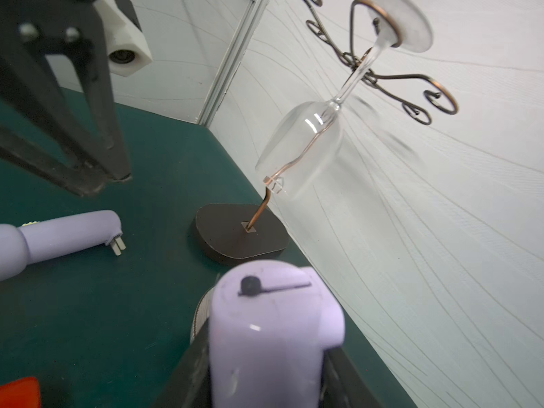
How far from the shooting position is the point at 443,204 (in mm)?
395

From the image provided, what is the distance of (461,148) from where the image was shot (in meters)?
0.372

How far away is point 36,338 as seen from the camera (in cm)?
18.6

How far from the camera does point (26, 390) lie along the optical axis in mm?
146

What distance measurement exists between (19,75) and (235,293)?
10.6cm

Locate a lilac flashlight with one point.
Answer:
(274, 318)

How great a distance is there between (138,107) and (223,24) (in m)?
0.301

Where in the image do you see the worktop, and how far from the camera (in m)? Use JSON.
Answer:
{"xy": [157, 158], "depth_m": 0.464}

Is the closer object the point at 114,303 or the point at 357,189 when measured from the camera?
the point at 114,303

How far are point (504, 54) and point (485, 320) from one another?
14.39 inches

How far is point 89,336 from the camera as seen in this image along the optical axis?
208 millimetres

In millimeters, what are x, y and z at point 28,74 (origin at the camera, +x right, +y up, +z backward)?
(-90, 44, -79)

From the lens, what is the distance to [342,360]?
7.4cm

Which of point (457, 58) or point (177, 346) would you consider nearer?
point (177, 346)

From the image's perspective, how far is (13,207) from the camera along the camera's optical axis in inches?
9.43

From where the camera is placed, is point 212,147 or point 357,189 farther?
point 212,147

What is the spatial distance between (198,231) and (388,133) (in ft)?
1.239

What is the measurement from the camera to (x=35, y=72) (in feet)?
0.263

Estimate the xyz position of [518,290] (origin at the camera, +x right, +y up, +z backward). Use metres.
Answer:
(0.355, -0.117, -0.350)
